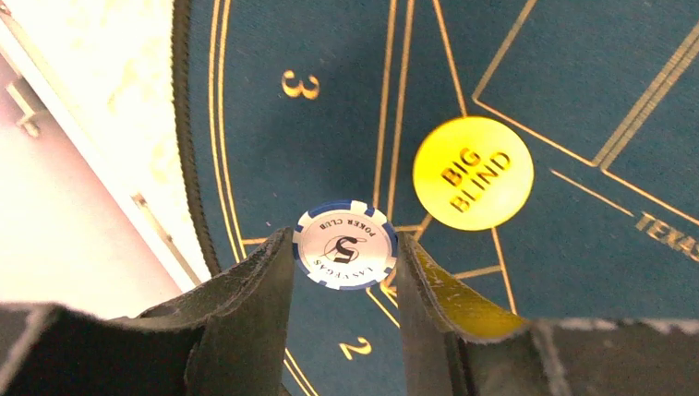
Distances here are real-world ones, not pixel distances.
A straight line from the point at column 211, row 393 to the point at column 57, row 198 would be 234 mm long.
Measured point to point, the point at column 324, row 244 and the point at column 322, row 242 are 1 mm apart.
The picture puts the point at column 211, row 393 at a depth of 65 mm.
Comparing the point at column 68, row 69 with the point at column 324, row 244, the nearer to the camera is the point at column 324, row 244.
